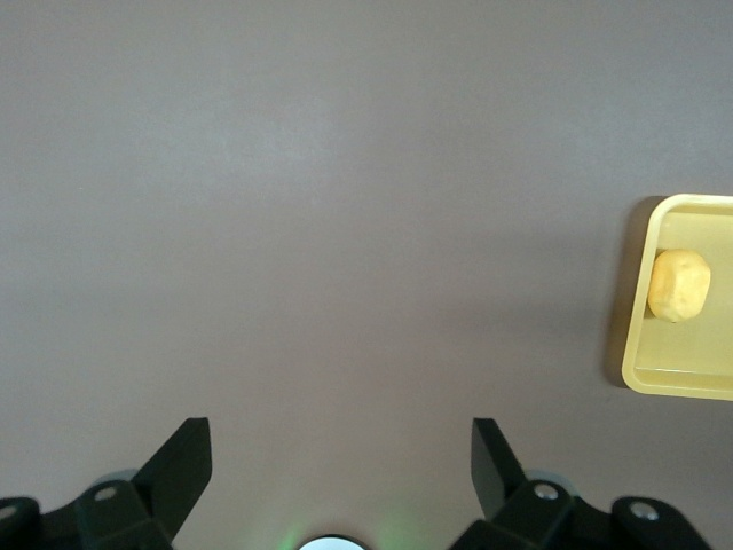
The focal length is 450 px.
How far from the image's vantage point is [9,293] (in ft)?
2.15

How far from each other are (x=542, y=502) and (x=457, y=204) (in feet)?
1.66

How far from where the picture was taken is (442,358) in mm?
616

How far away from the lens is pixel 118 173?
1.976 feet

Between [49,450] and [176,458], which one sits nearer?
[176,458]

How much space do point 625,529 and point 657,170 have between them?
0.58 metres

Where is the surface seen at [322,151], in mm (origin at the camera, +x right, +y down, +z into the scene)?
(-62, -166, 577)

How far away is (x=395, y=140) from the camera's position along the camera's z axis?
570mm

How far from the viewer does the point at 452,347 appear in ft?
2.01

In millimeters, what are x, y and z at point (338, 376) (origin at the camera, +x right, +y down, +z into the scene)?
(-45, 138, 634)

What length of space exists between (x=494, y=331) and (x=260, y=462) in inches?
15.76

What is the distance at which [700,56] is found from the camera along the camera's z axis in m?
0.52

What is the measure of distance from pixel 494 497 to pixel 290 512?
25.93 inches

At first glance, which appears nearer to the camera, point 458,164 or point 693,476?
point 458,164

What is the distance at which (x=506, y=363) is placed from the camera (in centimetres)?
60.9

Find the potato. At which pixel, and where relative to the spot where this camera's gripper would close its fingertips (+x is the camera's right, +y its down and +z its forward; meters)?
[678, 285], offset (0.389, -0.055, 0.375)

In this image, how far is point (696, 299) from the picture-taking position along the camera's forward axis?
1.772 feet

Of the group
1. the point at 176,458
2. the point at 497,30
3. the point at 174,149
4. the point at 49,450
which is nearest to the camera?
the point at 176,458
